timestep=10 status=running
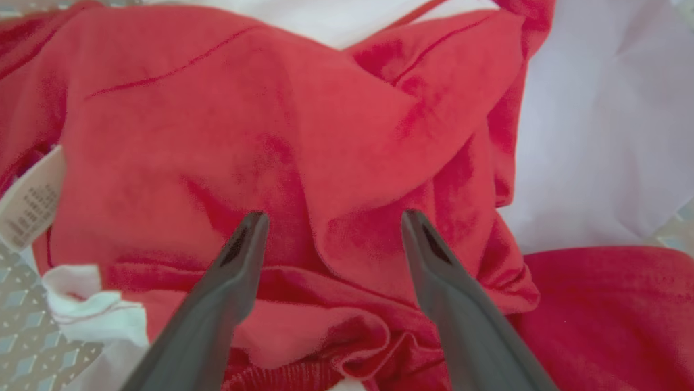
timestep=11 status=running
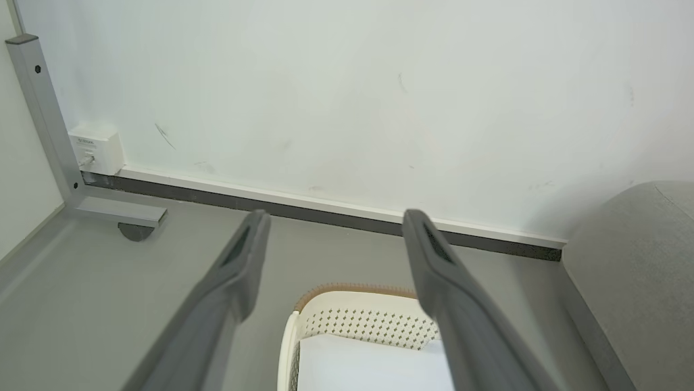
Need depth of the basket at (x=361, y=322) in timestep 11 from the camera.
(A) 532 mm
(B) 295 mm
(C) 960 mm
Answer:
(A)
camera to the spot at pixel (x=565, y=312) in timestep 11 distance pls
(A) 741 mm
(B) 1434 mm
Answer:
(A)
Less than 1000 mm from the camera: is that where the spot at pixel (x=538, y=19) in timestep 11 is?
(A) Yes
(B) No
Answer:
(A)
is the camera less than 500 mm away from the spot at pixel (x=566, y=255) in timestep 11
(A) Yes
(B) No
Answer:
(B)
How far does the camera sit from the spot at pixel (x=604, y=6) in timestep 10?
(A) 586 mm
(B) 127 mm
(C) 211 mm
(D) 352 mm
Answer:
(C)
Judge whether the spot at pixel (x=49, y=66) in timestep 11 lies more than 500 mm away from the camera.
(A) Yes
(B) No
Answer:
(A)
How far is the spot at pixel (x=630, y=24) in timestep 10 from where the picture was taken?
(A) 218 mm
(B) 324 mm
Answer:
(A)
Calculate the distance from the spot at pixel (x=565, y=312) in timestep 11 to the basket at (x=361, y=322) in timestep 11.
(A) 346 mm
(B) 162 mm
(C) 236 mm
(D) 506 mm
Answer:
(D)
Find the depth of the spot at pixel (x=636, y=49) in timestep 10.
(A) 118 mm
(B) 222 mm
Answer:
(B)
